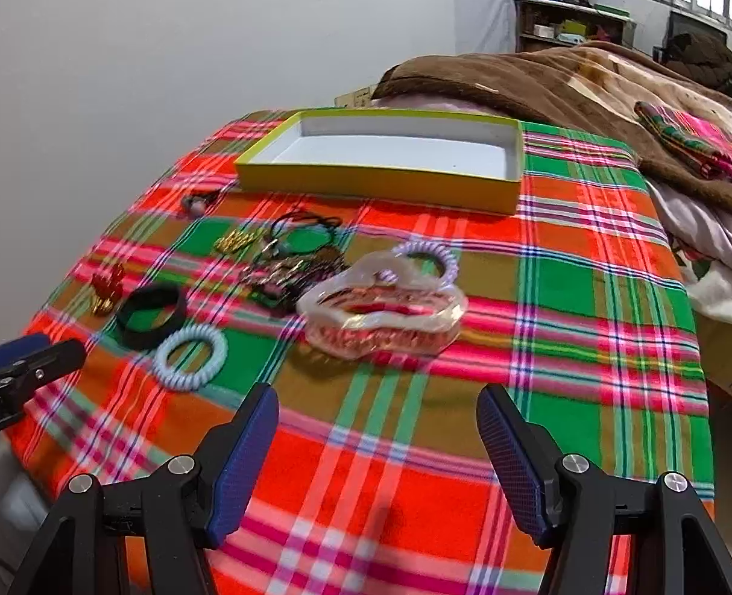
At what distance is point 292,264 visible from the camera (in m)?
0.272

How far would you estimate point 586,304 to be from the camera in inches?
8.53

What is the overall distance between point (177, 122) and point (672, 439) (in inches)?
45.00

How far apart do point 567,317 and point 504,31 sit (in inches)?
89.48

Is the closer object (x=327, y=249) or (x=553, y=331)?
(x=553, y=331)

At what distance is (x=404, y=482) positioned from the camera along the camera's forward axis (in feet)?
0.525

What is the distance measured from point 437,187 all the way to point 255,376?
0.666 feet

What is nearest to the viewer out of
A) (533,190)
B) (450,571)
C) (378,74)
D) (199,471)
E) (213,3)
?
(199,471)

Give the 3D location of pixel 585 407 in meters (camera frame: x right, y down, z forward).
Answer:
(0.119, 0.060, 0.170)

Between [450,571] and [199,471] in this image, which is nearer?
[199,471]

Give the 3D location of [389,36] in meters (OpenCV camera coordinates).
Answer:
(0.088, -1.033, 1.205)

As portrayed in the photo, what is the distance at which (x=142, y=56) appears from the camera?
2.207ft

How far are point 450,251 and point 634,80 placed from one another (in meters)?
1.000

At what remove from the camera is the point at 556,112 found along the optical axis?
19.83 inches

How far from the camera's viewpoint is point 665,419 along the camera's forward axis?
152 mm

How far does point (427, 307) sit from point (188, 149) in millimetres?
1003

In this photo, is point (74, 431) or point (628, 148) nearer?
point (74, 431)

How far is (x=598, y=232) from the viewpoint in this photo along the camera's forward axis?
26.2 centimetres

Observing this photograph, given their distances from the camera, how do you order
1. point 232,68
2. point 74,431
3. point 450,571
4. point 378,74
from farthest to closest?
point 378,74
point 232,68
point 74,431
point 450,571

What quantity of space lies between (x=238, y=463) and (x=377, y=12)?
151.8 centimetres

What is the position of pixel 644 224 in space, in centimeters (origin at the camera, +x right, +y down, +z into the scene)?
(25.2, -6.6, 26.3)

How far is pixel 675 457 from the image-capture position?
0.135 metres

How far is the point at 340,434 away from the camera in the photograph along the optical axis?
181mm
